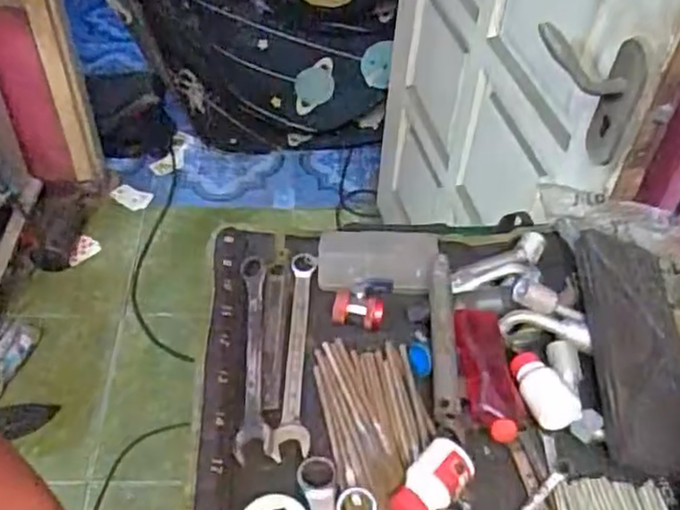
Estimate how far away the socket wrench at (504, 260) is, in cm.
73.4
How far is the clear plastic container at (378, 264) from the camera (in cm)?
73.4
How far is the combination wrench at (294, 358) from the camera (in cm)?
66.8
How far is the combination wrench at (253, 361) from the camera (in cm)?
66.3
